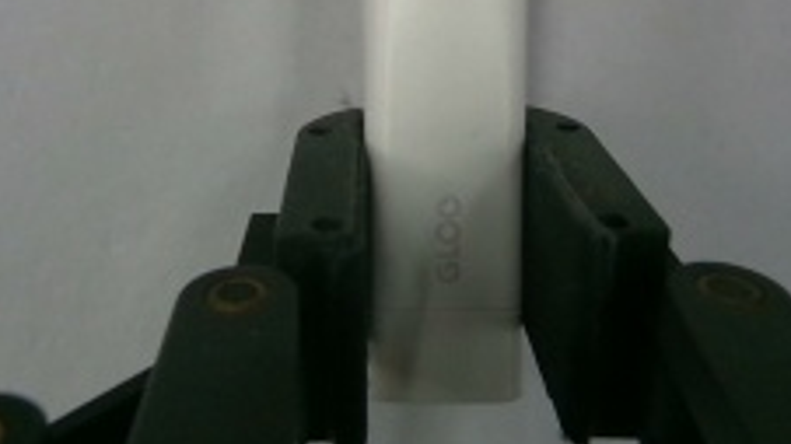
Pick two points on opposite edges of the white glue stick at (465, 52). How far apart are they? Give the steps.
True size ≈ 1.7 cm
Edge pixels: (365, 52), (526, 52)
Size in pixels = 526 - 365 = 161 px
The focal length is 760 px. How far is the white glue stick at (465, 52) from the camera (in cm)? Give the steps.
Distance from the camera = focal length * true size / size in pixels = 760 * 1.7 / 161 = 8.0 cm
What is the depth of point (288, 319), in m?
0.062
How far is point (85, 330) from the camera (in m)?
0.119
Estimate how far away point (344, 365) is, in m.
0.069
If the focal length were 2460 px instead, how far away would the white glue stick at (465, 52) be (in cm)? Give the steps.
Distance from the camera = focal length * true size / size in pixels = 2460 * 1.7 / 161 = 26.0 cm
